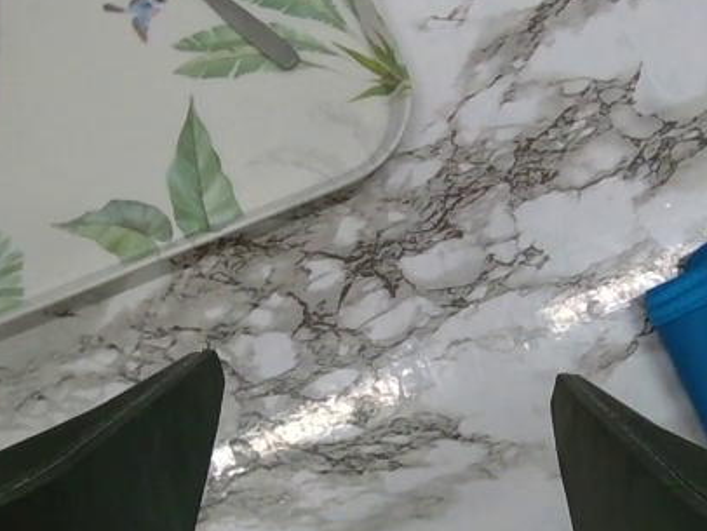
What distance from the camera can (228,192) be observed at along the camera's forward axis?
1.096ft

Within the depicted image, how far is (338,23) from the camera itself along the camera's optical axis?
0.35 metres

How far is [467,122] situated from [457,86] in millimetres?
20

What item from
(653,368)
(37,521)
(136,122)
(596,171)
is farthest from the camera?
(136,122)

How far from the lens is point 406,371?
311mm

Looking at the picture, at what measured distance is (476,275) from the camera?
318mm

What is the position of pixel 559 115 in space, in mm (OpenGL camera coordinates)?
(101, 73, -331)

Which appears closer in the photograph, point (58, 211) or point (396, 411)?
point (396, 411)

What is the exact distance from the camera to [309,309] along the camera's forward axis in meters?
0.32

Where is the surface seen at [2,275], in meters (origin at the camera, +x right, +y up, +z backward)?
(-0.166, -0.005, -0.336)

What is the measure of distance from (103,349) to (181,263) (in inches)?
2.13

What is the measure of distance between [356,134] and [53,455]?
0.26m

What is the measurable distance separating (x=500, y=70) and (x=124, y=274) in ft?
0.68

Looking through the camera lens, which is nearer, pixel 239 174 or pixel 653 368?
pixel 653 368

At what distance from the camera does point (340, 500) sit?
11.87 inches

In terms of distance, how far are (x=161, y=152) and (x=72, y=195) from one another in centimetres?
4.7

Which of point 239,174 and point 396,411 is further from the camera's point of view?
point 239,174

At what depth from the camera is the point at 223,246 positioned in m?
0.33

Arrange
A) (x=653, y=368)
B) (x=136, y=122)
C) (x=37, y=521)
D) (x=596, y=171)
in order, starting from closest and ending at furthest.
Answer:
1. (x=37, y=521)
2. (x=653, y=368)
3. (x=596, y=171)
4. (x=136, y=122)

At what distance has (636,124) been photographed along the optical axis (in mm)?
326

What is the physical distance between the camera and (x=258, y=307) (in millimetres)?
325

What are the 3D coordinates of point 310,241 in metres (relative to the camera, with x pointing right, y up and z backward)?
(-0.020, 0.011, -0.330)

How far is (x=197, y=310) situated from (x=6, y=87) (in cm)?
15.0
